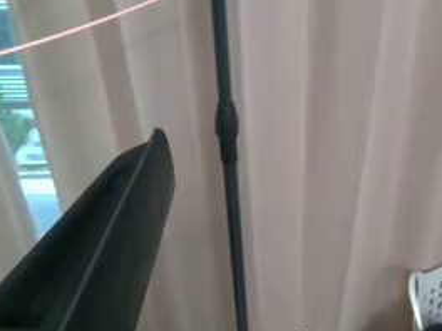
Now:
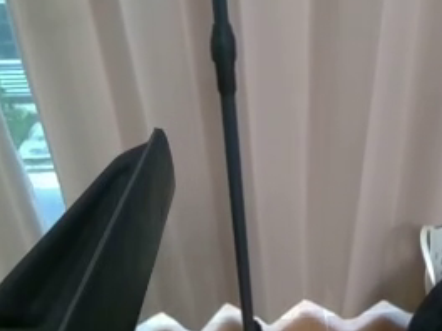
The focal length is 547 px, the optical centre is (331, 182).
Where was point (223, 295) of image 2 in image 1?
[220, 327]
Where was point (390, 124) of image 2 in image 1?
[382, 177]
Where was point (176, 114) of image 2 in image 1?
[179, 167]
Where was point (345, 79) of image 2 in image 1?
[340, 136]
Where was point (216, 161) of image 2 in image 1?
[216, 208]
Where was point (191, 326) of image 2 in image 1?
out of view
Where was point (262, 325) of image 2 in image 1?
out of view
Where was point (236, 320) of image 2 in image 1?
out of view
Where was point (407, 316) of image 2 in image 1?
out of view
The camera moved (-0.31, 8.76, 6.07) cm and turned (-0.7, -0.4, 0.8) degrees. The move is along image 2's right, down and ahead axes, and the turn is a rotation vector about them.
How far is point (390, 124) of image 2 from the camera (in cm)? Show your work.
In image 1: (382, 177)
Lens distortion: small
Without the rotation = (382, 177) rotated by (0.7, 0.4, -0.8) degrees = (386, 170)
Shift in y = 170 - 124 = 46 px
Pixels from centre = 170 - 182 = -12 px
Depth = (focal length * move down - pixels from centre * move ahead) / shift = (547 * 8.76 - (-12) * 6.07) / 46 = (4791.72 - (-72.84)) / 46 = 4864.56 / 46 = 105.8 cm
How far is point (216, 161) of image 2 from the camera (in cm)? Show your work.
In image 1: (216, 208)
Lens distortion: small
Without the rotation = (216, 208) rotated by (0.7, 0.4, -0.8) degrees = (220, 203)
Shift in y = 203 - 161 = 42 px
Pixels from centre = 203 - 182 = 21 px
Depth = (focal length * move down - pixels from centre * move ahead) / shift = (547 * 8.76 - 21 * 6.07) / 42 = (4791.72 - 127.47) / 42 = 4664.25 / 42 = 111.1 cm
